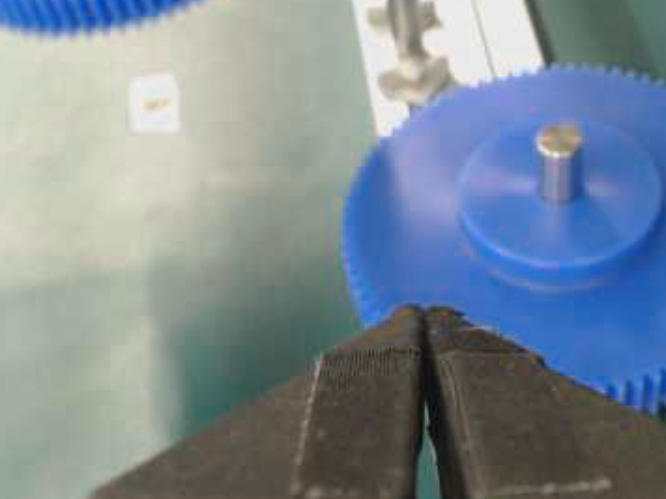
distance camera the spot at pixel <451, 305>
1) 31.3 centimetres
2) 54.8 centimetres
1

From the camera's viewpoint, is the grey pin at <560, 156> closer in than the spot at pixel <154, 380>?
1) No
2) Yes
2

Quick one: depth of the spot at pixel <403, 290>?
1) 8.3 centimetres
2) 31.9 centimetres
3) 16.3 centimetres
2

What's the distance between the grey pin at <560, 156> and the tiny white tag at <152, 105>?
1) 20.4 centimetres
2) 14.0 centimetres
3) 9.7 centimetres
1

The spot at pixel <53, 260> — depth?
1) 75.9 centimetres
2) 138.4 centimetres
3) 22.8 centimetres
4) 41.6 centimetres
4

